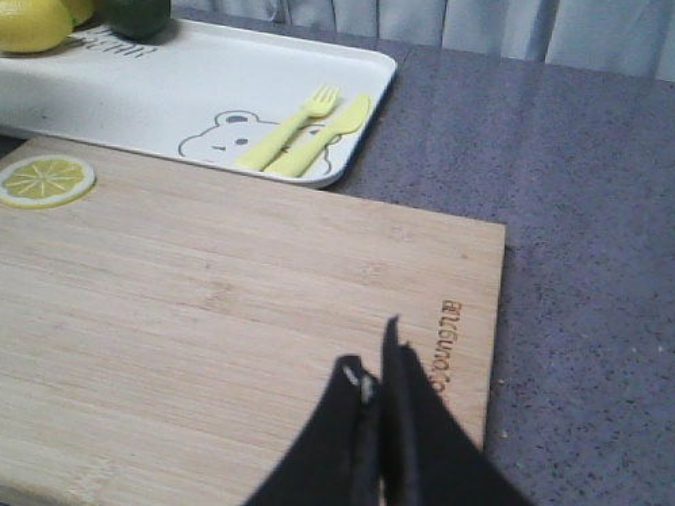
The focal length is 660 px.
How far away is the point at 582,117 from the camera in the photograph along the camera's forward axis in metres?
0.597

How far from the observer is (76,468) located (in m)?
0.269

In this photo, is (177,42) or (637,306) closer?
(637,306)

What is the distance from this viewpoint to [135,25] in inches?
25.18

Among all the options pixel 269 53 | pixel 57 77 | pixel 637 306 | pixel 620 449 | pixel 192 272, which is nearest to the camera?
pixel 620 449

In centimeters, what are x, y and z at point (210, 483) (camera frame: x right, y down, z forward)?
(-4.9, 8.9, 26.5)

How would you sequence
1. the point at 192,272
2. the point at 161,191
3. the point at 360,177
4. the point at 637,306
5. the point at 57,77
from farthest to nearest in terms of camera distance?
the point at 57,77, the point at 360,177, the point at 161,191, the point at 637,306, the point at 192,272

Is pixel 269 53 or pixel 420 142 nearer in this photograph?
pixel 420 142

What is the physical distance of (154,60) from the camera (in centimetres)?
62.9

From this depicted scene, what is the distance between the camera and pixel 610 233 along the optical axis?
44.7 cm

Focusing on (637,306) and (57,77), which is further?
(57,77)

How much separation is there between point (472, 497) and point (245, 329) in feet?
0.874

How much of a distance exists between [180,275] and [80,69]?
0.330 metres

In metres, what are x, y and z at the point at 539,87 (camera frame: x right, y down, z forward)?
(0.199, -0.164, 0.647)

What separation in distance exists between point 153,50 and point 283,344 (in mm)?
430

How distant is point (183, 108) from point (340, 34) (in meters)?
0.259

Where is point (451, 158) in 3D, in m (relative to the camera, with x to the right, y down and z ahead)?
(0.089, -0.074, 0.518)

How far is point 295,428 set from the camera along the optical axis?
0.287m

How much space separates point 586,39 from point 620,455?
50.2 centimetres

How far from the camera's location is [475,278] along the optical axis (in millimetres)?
372

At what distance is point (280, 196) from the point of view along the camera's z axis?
42.6cm

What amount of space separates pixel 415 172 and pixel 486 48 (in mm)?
293

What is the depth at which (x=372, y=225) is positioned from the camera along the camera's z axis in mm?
407
